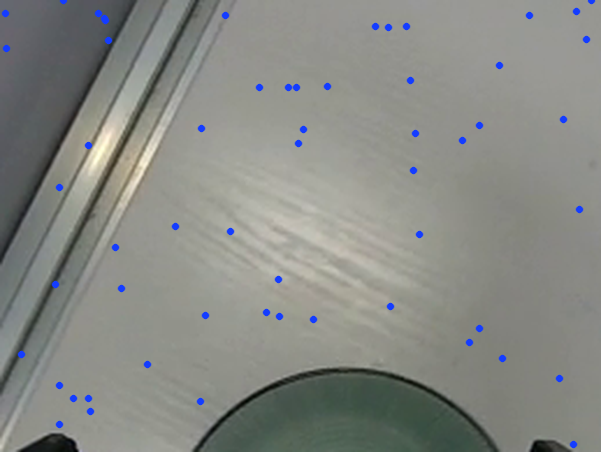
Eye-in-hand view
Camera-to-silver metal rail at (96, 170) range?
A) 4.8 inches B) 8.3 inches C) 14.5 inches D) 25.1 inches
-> C
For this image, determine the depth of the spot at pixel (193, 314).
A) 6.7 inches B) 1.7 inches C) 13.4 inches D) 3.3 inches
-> C
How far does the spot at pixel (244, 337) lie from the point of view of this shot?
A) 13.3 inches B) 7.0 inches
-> A
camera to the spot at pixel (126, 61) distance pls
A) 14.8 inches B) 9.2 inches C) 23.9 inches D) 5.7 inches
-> A
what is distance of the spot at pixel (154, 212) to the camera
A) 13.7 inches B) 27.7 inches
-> A
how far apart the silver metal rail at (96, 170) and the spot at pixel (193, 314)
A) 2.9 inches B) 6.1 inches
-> A
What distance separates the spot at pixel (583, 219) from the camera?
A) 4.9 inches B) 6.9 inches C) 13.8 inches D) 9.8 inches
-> C
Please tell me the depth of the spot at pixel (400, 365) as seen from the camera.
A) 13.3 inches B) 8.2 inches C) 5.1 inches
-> A
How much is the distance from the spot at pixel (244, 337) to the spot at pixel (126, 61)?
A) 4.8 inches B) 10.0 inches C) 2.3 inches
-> A
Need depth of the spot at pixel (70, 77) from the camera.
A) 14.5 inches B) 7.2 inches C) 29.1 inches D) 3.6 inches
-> A
